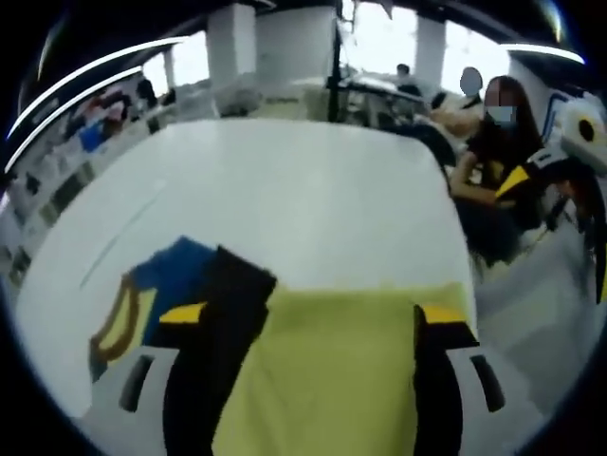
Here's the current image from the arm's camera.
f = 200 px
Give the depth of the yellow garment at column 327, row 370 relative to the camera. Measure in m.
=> 0.141
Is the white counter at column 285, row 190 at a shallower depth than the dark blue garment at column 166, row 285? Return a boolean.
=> false
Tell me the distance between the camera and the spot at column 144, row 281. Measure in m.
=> 0.190
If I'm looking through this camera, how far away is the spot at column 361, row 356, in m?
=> 0.149
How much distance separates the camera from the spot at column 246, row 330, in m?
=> 0.162
